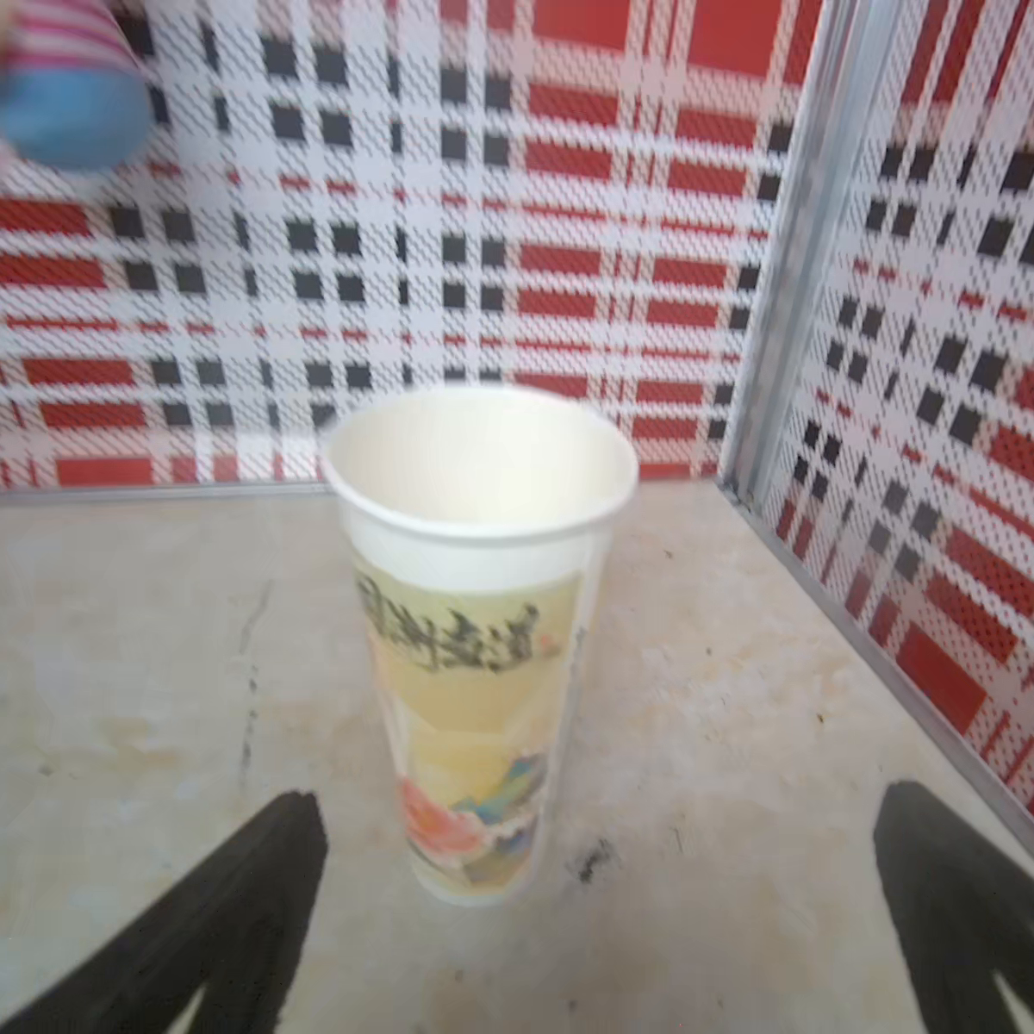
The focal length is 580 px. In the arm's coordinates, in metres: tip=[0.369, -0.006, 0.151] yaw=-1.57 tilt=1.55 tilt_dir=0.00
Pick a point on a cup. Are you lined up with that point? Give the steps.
Cup: at (476, 626)
Where the gripper would land if lowered vertically: below the picture
Error right in the picture ~ -0.030 m
Error up in the picture ~ 0.056 m
Picture right, in the arm's axes = (cos(yaw), sin(yaw)) = (cos(-1.57), sin(-1.57)) = (0.001, -1.000)
Picture up, in the arm's axes = (-sin(yaw), cos(yaw)) = (1.000, 0.001)
Move = error right * picture right + error up * picture up = -0.030 * (0.001, -1.000) + 0.056 * (1.000, 0.001) = (0.056, 0.030) m
New position = tip + move = (0.369, -0.006) + (0.056, 0.030) = (0.425, 0.024) m
Length of the move = sqrt(0.056**2 + 0.030**2) = 0.064 m
Lined up (within 0.02 m)? 0.064 >= 0.02, so no
